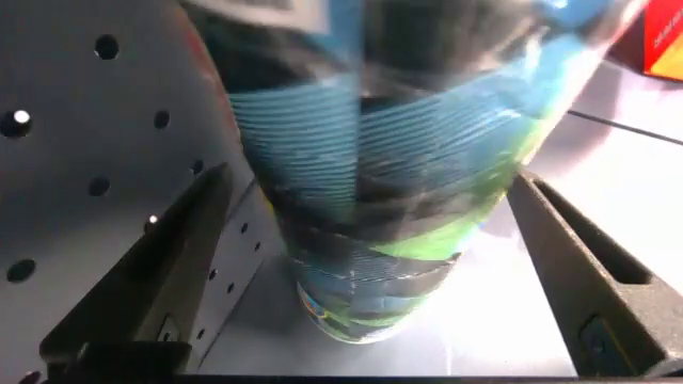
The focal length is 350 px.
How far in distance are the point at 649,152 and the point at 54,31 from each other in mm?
293

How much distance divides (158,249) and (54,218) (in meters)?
0.027

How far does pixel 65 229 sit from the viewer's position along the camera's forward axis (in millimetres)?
87

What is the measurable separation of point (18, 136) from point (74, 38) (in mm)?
24

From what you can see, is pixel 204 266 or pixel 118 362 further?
pixel 204 266

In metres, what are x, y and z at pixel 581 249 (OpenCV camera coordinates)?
(0.059, 0.013, 0.083)

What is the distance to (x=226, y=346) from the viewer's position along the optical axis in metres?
0.159

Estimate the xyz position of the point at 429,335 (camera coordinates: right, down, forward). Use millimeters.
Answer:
(43, 65, 164)

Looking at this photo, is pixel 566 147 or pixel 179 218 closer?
pixel 179 218

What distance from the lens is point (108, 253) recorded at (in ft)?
0.331

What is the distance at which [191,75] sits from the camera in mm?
104

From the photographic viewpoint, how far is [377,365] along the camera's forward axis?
158 millimetres

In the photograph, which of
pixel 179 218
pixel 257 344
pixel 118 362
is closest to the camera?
pixel 118 362

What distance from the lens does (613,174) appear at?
20.8 centimetres

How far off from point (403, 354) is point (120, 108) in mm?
147

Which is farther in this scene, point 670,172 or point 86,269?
point 670,172

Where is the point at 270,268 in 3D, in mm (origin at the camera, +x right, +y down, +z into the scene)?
(-36, 37, 180)

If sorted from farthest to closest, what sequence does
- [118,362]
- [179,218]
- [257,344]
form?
[257,344], [179,218], [118,362]

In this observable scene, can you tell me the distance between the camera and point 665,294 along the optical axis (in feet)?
0.239

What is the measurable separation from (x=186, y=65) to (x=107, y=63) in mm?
23

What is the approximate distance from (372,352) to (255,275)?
6.9 cm

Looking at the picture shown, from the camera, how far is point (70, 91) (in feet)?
0.253

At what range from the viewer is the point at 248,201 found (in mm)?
152
